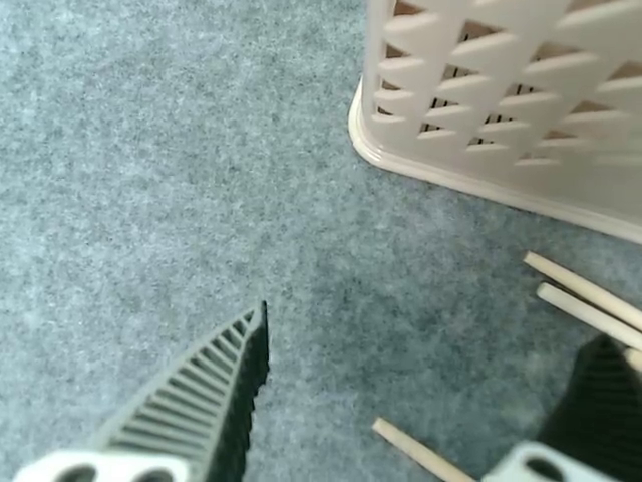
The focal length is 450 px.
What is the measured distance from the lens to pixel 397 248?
0.509 feet

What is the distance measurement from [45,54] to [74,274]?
87 mm

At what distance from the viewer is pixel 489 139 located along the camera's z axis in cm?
12.8

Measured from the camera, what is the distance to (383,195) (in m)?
0.158

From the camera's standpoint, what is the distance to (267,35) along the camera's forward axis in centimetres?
17.0

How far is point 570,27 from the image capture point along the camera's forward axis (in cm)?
8.1

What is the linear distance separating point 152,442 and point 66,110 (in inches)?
5.62

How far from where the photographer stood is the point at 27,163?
172 mm

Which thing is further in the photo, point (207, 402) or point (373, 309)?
point (373, 309)

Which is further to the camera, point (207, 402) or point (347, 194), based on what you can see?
point (347, 194)

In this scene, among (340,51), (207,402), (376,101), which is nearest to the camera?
(207,402)

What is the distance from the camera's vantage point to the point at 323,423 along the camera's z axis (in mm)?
151

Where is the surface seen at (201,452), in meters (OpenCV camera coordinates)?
(-0.020, 0.035, 0.076)

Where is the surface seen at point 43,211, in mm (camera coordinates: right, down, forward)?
(-102, -12, 169)

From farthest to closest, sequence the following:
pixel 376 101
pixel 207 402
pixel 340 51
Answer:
pixel 340 51 → pixel 376 101 → pixel 207 402

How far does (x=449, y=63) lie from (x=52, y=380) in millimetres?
162

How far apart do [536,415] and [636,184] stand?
3.01 inches

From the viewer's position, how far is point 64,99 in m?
0.172

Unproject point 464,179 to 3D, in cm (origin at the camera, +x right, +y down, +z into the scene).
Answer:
(4.9, -2.2, 15.4)

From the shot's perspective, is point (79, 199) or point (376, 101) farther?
point (79, 199)

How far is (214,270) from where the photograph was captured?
0.160 metres

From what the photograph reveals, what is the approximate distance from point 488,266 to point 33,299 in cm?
16.1

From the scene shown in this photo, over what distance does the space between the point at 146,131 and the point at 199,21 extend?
0.152 feet
